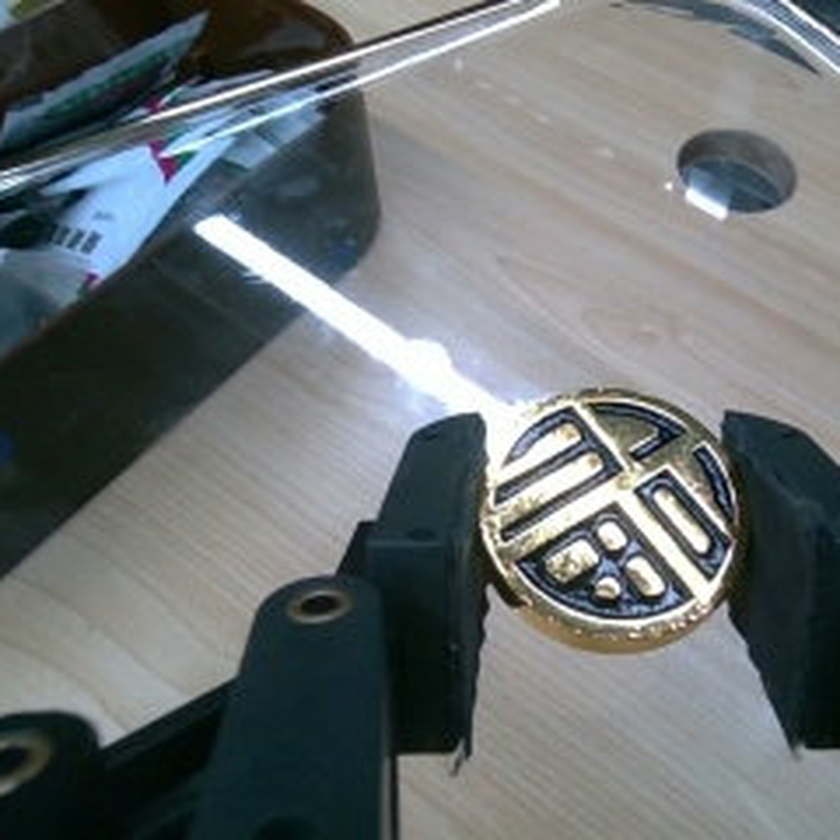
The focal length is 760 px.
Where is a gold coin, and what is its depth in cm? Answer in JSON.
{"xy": [607, 495], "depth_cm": 9.1}
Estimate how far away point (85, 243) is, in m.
0.224
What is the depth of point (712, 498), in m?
0.091
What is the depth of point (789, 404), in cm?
25.7
